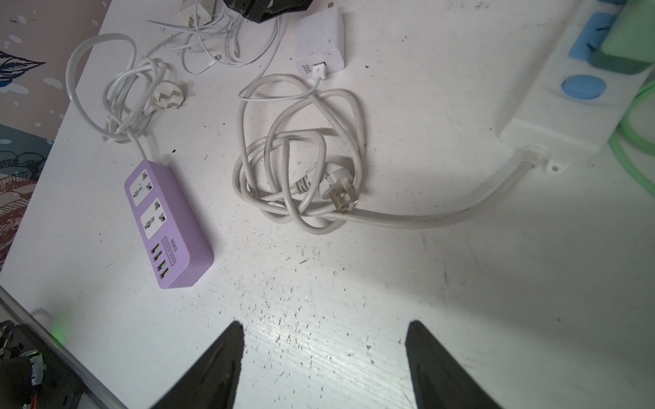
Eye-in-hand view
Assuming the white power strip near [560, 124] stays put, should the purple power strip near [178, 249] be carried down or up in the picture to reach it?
up
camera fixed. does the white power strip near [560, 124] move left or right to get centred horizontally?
left
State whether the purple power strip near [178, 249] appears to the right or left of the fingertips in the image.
left
